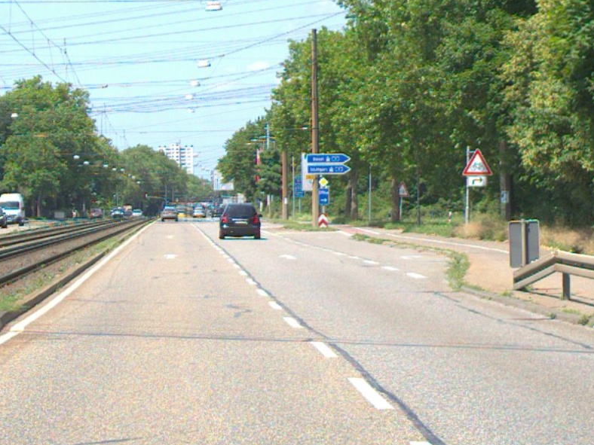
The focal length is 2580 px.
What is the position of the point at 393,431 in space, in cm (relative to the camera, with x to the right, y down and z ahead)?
(60, 129, 1618)

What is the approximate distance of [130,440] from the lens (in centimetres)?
1533

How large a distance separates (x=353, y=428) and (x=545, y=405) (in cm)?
226

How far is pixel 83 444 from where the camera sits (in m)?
15.0

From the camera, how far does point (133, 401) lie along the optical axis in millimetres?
18304

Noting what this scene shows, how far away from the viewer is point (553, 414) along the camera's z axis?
17.5 meters

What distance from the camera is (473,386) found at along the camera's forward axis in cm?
1990

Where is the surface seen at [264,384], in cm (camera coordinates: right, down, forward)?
(-26, 124, 1995)

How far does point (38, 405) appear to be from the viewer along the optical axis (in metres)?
17.7

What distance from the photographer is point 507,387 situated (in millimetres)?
19971

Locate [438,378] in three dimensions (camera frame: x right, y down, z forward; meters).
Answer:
(1.14, 1.25, 20.84)

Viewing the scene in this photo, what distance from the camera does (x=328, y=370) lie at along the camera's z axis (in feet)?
70.4

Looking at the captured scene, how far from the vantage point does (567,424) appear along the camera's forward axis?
1681 centimetres
